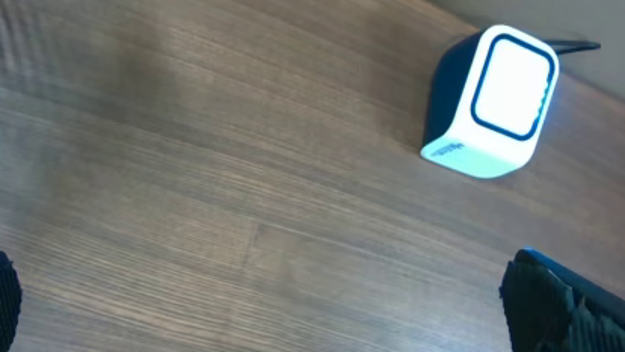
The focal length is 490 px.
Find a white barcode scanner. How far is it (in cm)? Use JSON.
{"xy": [495, 79], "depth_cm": 42.6}
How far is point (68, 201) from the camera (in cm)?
36.2
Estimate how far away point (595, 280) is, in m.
0.498
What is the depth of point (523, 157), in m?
0.434
